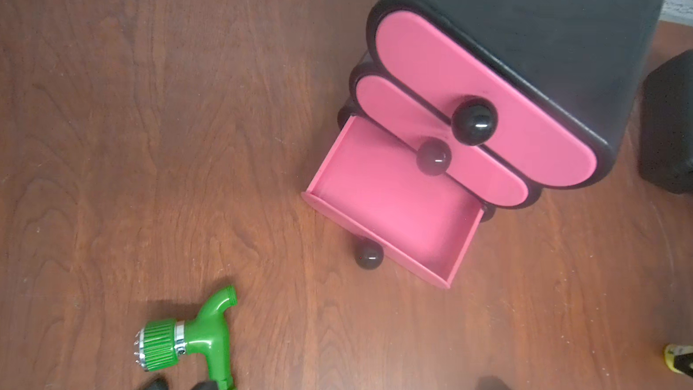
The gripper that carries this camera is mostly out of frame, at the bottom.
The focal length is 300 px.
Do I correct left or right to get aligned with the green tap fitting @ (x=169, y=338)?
left
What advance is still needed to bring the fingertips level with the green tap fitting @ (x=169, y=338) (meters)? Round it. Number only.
0.12
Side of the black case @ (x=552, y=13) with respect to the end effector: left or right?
right
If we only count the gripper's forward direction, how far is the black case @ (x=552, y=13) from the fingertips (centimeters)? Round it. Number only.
18
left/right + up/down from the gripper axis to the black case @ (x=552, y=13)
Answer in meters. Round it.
right 0.14 / up 0.11
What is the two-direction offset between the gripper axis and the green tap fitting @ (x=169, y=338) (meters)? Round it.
left 0.15 / down 0.11
